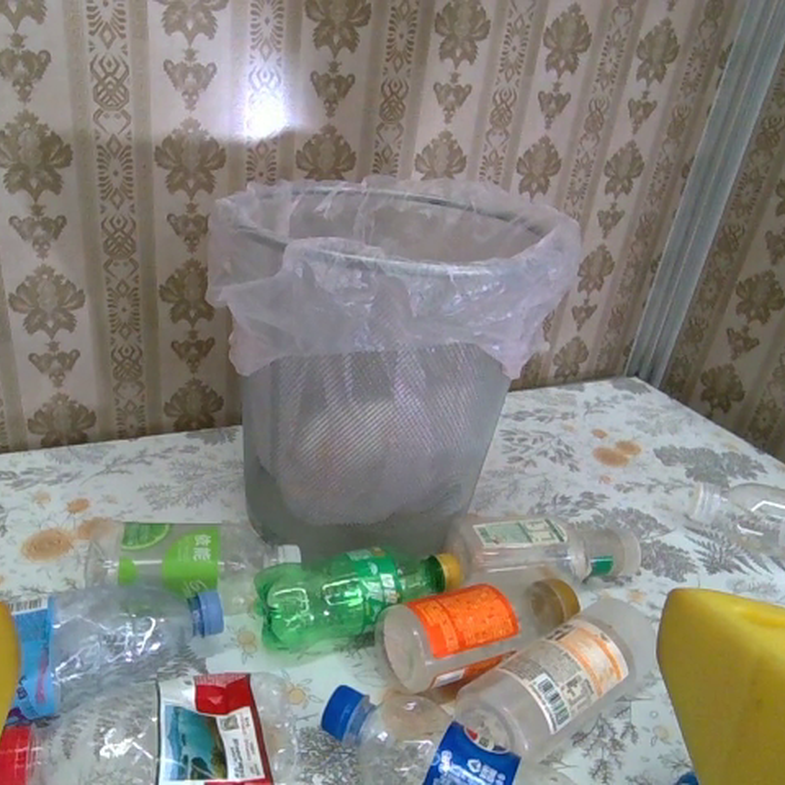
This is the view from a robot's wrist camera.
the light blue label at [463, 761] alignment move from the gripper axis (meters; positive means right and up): 0.075, -0.256
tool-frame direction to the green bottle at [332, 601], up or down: down
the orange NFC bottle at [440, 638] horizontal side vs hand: right
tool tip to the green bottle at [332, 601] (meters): 0.378
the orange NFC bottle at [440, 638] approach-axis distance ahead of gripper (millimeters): 235
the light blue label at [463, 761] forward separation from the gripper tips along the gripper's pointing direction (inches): 6.0
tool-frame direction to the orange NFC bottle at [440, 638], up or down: down
